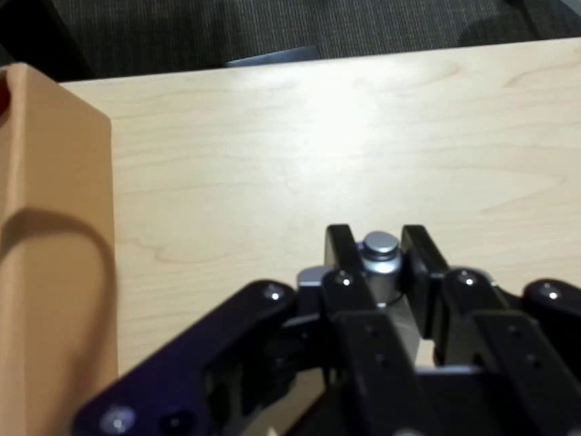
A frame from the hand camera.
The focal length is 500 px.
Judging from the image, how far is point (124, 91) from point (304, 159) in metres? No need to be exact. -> 0.11m
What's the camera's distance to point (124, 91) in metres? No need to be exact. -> 0.27m
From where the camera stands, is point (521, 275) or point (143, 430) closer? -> point (143, 430)
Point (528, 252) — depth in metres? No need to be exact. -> 0.27m
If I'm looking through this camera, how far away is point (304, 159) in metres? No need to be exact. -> 0.27m
